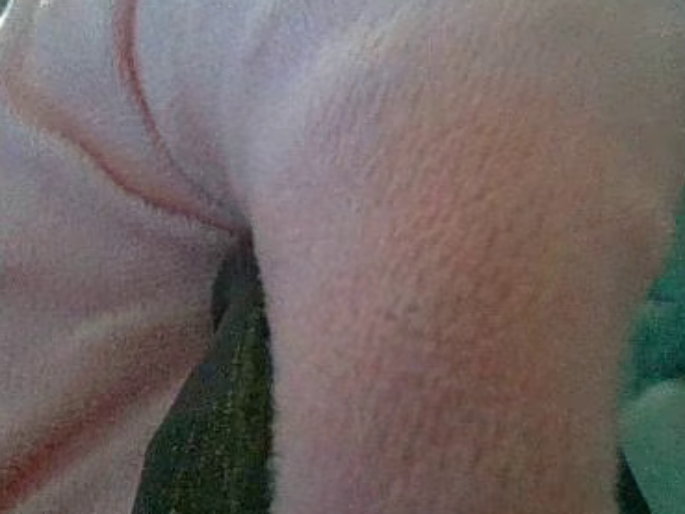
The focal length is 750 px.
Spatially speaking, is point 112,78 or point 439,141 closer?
point 439,141

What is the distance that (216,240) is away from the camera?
10.1cm

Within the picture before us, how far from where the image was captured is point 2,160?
4.14 inches

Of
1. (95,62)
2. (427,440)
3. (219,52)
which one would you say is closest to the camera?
(427,440)

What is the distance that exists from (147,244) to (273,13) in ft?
0.137

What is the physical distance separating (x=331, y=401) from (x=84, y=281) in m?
0.055

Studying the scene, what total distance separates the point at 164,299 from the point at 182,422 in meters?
0.040

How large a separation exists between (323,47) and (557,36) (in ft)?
0.065

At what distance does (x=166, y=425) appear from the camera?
0.217ft

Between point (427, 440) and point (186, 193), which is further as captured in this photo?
point (186, 193)

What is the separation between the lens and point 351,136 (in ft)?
0.198

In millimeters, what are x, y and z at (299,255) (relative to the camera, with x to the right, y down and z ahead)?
(-3, 0, 62)

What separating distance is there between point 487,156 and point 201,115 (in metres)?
0.041

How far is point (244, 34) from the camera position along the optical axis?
0.247ft

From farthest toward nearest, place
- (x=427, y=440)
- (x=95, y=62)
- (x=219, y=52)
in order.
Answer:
(x=95, y=62), (x=219, y=52), (x=427, y=440)

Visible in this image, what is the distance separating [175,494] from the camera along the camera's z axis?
61mm

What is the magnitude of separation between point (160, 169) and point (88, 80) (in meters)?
0.017

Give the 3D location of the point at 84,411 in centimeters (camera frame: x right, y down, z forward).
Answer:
(-3.3, 2.0, 9.6)

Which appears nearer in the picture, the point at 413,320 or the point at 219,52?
the point at 413,320

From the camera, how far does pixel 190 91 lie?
88 millimetres

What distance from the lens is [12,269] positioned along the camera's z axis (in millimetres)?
100

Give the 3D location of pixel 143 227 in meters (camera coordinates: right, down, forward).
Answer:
(-0.027, -0.004, 0.101)

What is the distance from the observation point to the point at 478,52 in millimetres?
61
